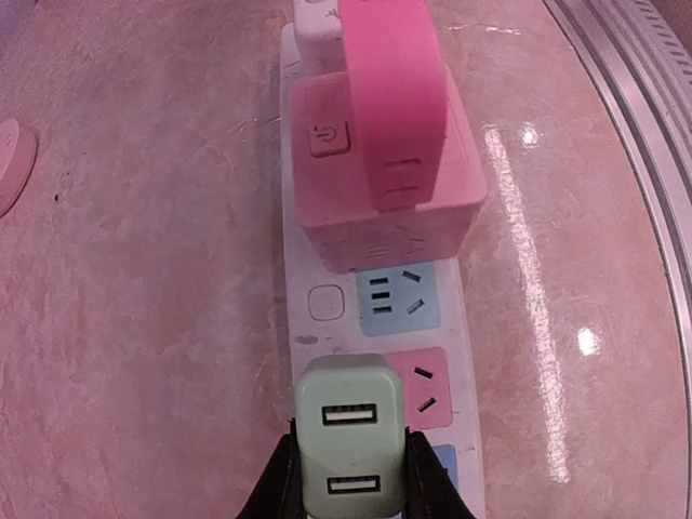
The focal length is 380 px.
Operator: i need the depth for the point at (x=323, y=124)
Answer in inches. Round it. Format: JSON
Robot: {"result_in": 5}
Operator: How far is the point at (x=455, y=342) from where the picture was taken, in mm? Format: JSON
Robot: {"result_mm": 152}
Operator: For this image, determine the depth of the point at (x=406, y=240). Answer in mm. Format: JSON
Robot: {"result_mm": 131}
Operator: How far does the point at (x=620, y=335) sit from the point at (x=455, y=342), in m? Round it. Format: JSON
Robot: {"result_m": 0.10}
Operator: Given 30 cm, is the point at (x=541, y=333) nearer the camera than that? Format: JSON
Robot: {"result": true}
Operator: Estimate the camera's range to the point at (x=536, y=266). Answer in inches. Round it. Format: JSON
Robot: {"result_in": 7}
